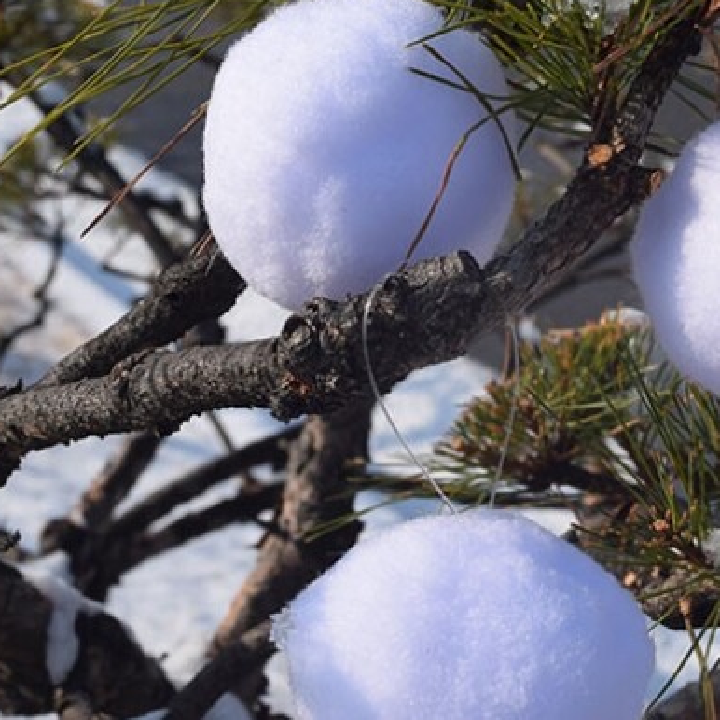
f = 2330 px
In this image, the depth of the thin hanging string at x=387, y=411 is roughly 48.7 cm.
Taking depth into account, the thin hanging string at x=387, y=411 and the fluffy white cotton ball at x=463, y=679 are 6.0 cm apart.
